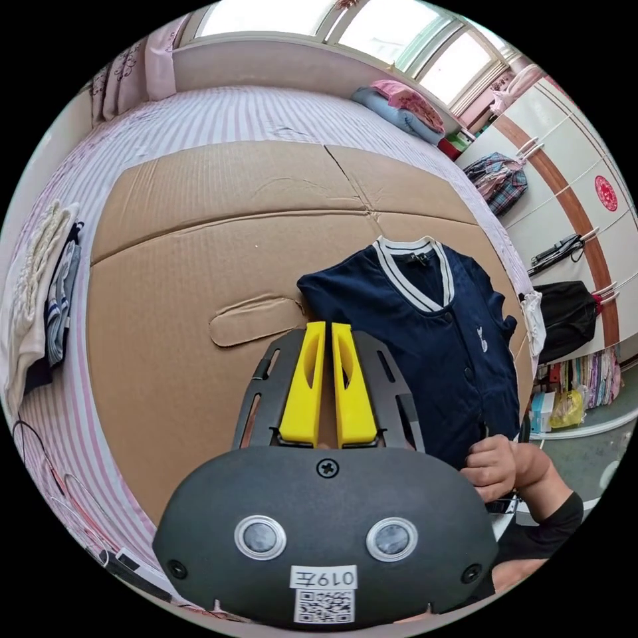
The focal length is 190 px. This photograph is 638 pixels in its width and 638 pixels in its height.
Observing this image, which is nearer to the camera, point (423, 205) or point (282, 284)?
point (282, 284)

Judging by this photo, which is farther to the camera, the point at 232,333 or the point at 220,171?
the point at 220,171

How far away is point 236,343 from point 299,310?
106 mm

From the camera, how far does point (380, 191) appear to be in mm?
465

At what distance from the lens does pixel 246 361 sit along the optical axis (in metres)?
0.242

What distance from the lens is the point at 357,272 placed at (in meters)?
0.337

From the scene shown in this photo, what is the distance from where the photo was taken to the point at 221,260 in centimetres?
26.7

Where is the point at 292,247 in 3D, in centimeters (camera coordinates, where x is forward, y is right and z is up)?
(31.7, -5.2, 13.4)

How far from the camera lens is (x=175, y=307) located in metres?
0.225

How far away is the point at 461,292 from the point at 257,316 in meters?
0.525

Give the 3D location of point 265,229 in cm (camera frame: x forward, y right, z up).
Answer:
(30.8, -10.3, 17.0)

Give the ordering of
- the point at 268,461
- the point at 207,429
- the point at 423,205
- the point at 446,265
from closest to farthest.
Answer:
the point at 268,461, the point at 207,429, the point at 446,265, the point at 423,205

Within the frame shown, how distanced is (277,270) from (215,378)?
191 millimetres

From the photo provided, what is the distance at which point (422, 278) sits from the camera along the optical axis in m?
0.392

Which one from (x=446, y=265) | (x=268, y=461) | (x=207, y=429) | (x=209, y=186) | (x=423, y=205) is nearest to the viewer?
(x=268, y=461)

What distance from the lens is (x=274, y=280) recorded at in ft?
0.948

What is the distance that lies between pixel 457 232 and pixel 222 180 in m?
0.808

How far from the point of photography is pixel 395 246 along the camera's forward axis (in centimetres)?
39.8

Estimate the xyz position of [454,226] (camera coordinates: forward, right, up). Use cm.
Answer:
(58.6, 53.8, 38.7)

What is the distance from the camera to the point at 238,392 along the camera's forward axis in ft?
0.746

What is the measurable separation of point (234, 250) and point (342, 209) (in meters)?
0.264

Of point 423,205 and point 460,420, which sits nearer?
point 460,420

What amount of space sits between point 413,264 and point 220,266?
39.9 cm
